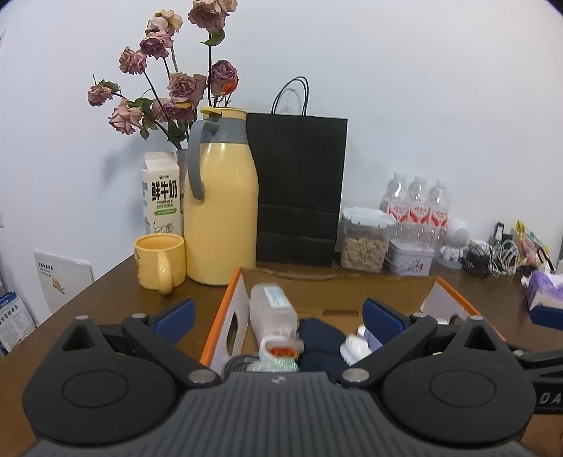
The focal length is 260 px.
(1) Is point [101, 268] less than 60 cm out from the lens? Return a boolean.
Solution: false
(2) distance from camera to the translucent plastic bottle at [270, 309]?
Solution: 0.277 m
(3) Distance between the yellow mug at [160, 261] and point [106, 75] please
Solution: 0.693 m
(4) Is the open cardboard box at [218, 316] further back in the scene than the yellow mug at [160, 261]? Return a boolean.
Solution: false
